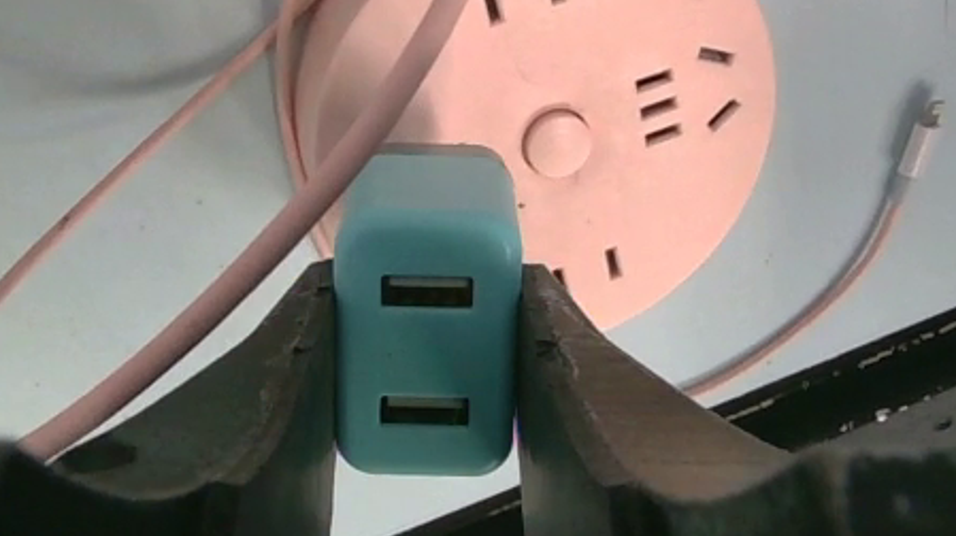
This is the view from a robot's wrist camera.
Pulled directly away from the camera, would the teal plug lead the way ahead of the round pink socket hub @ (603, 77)? no
Should the photographer's focus distance for the round pink socket hub be set farther or nearer compared with that for the teal plug? farther
Which horizontal direction in the camera image points from the teal plug toward the round pink socket hub: right or left? right
Suppose the round pink socket hub is pushed on its right side, camera view. Does it slide toward the teal plug? yes
Trimming the picture strip by strip from its top, does the teal plug survive longer than the round pink socket hub? yes
